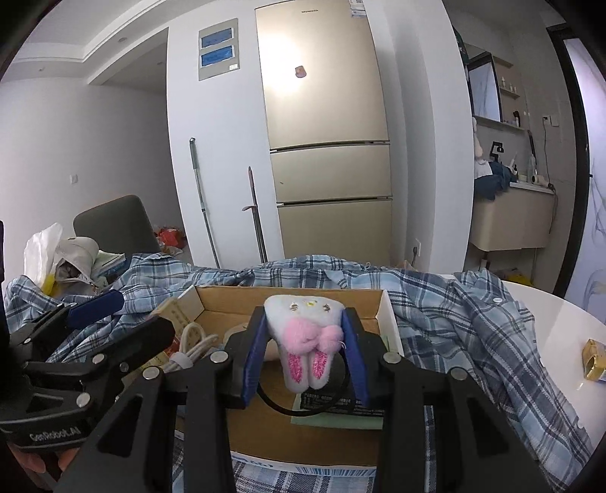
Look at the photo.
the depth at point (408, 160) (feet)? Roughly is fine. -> 4
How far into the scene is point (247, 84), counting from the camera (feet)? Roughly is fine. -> 4
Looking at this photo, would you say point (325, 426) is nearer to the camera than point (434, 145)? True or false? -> True.
